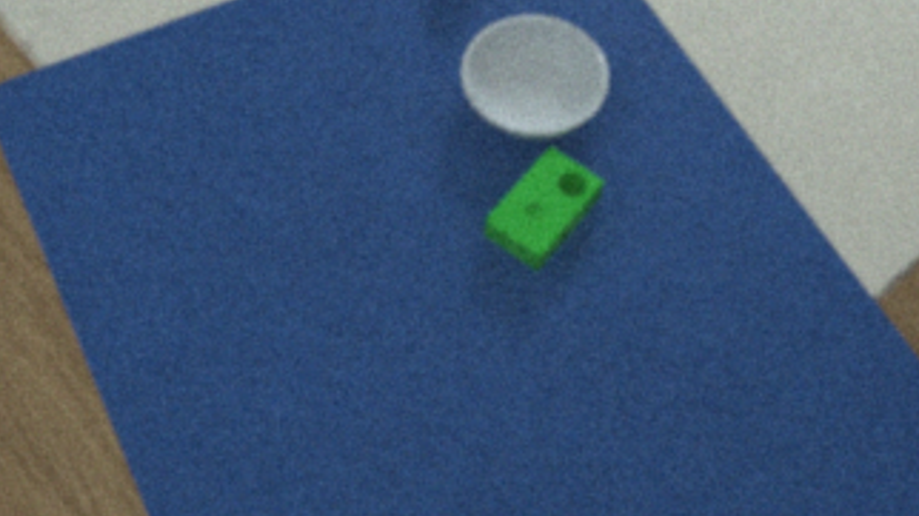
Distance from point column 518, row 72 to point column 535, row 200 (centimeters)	10.5 cm
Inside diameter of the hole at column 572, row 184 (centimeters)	1.7 cm
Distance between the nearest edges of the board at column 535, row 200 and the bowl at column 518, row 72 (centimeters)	0.6 cm
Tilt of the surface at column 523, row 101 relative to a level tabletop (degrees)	0°
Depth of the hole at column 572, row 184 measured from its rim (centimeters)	1.3 cm
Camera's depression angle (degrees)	62°
